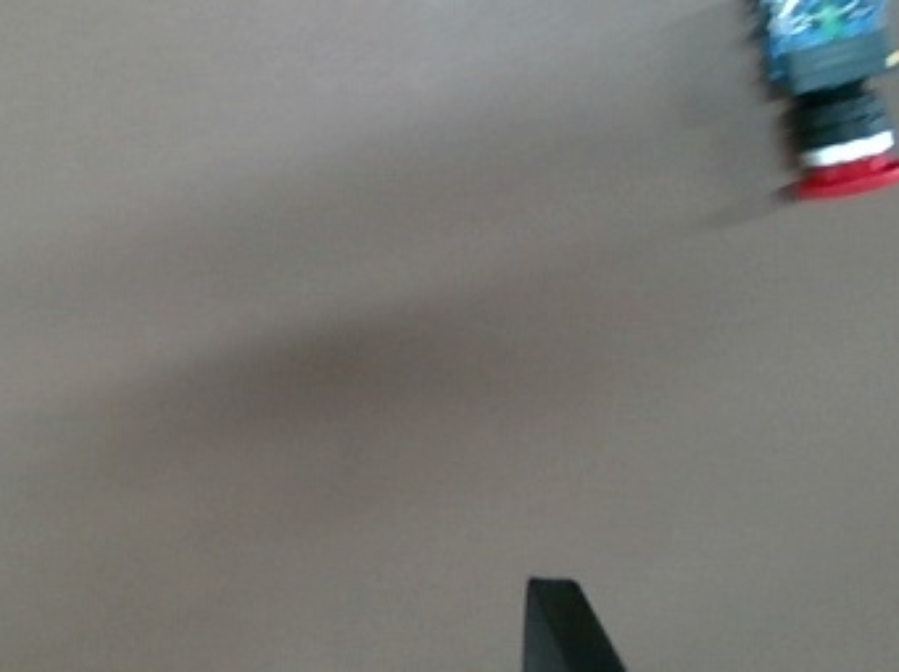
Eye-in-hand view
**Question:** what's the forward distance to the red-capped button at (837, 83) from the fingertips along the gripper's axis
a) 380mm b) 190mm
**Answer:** b

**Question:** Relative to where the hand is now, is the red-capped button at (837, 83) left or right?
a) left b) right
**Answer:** b

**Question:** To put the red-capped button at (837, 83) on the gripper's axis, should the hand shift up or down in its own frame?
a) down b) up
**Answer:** b

